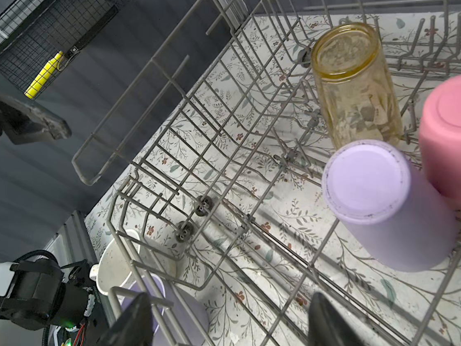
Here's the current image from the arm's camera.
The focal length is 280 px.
Q: Judging by the photo, is the lilac cup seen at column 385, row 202 more to the left or more to the right than the dish rack seen at column 284, row 246?
A: Right
Q: To reach the lilac cup, which is stationary, would the dish rack seen at column 284, row 246 move closer to the camera or farther from the camera?
A: Closer
